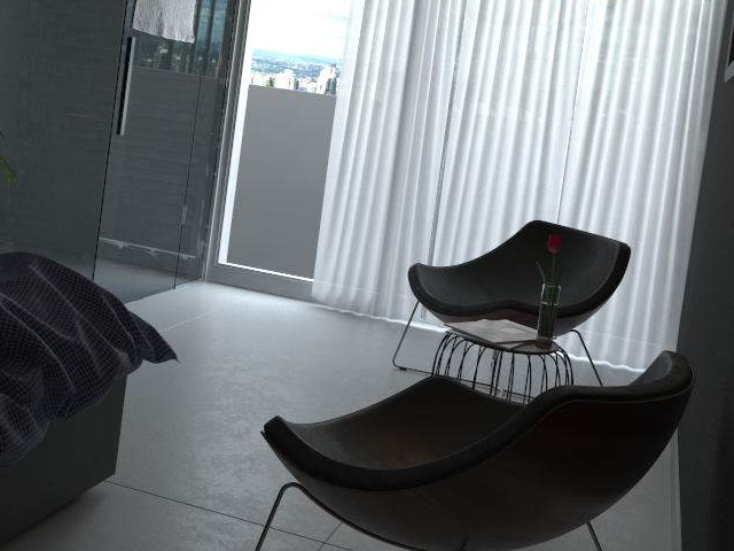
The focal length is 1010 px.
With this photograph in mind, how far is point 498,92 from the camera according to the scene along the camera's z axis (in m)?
5.03

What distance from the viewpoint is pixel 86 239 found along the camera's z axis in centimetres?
453

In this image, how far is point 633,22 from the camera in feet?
15.7

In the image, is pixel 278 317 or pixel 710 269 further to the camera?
pixel 278 317

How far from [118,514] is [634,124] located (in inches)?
126

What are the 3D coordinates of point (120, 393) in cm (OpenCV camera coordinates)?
(-67, 31, 278)

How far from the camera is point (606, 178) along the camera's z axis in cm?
496

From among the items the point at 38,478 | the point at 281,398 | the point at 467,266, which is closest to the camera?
the point at 38,478

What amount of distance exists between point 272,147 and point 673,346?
7.57 feet

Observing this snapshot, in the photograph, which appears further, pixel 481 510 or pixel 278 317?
pixel 278 317

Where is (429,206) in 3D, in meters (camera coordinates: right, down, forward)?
(0.32, -0.36, 5.24)

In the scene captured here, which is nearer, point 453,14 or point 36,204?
point 36,204

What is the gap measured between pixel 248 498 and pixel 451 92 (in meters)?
2.80

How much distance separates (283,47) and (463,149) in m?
1.18

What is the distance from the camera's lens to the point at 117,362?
93.6 inches

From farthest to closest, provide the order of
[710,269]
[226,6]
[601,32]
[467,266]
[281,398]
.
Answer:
[226,6], [601,32], [467,266], [281,398], [710,269]

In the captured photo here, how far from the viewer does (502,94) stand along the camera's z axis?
5.06 meters

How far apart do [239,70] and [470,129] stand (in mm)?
1341

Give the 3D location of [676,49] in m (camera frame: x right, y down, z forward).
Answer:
(1.47, -1.07, 4.79)

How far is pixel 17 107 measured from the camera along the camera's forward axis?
4.55 m

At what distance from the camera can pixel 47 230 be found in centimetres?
458

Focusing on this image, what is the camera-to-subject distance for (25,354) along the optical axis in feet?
7.09

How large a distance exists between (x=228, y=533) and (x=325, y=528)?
0.87 feet
